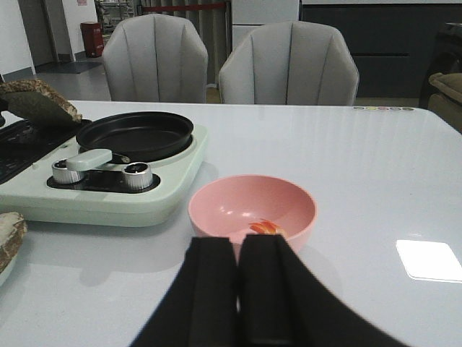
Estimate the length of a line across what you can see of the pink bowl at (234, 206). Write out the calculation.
Actual span ≈ 12.9 cm
Edges: (189, 218), (316, 209)
Span in pixels = sqrt((316 - 189)^2 + (218 - 209)^2) = 127 px
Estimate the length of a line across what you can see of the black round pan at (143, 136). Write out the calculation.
Actual span ≈ 15.9 cm
Edges: (76, 138), (190, 135)
Span in pixels = sqrt((190 - 76)^2 + (138 - 135)^2) = 114 px
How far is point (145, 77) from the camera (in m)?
1.745
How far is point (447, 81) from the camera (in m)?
1.425
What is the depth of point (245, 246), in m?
0.107
